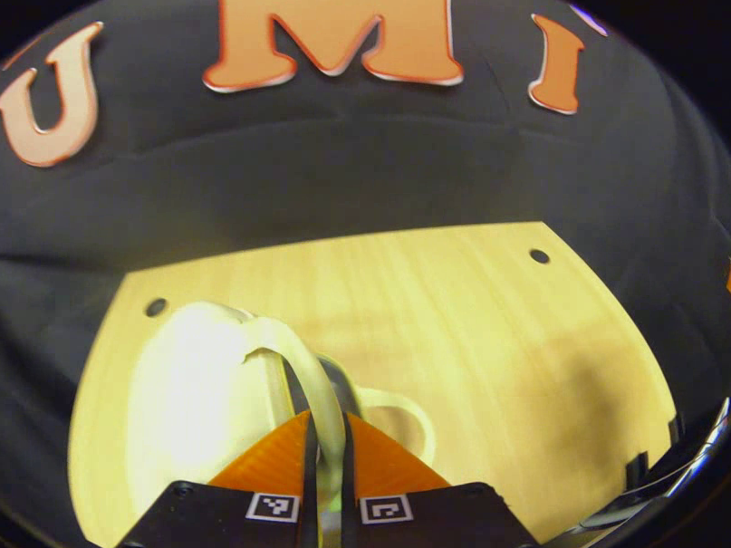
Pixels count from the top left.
How far away does the spot at (497, 145) sit from the point where this was shot in millimetres? Answer in a sentence.

The depth at the spot at (497, 145) is 469 millimetres.

How far away does the spot at (392, 150) sit from the point where this was shot in millimetres? Answer in a sentence.

The depth at the spot at (392, 150) is 450 millimetres.

How far away does the spot at (554, 434) sit from the point where this was shot in millimetres? Answer in a sentence.

The depth at the spot at (554, 434) is 305 millimetres.

How far away does the spot at (374, 195) sit from the point where this was shot in millimetres? Answer in a sentence.

The depth at the spot at (374, 195) is 526 millimetres.

